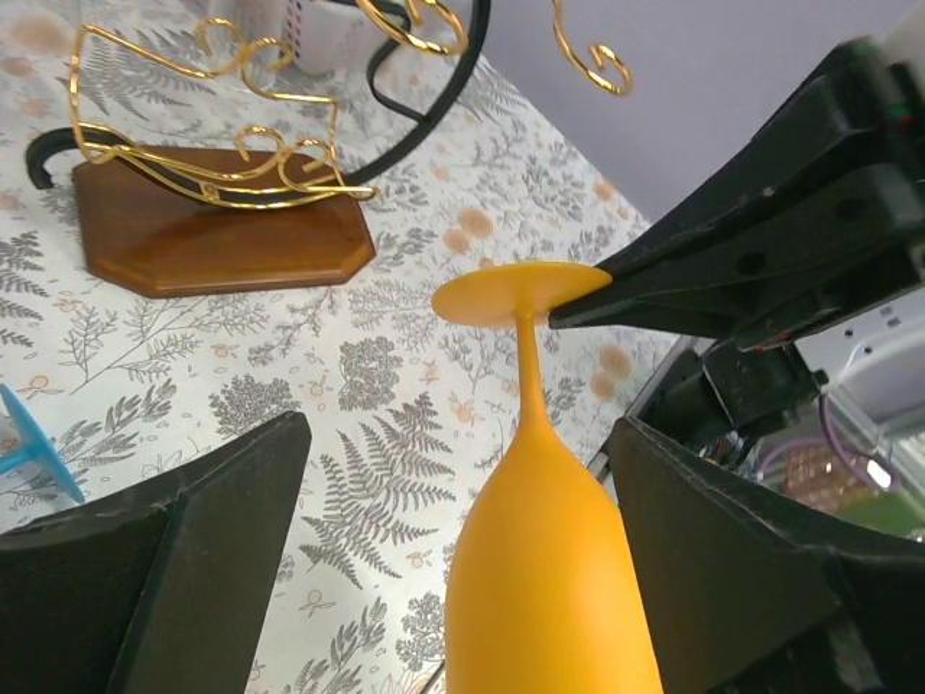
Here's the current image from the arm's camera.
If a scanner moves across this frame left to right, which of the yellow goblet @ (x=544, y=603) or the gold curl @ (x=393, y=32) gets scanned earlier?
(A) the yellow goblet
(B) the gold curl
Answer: B
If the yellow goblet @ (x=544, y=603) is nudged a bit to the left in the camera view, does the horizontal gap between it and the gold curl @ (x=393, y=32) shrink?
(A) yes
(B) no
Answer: A
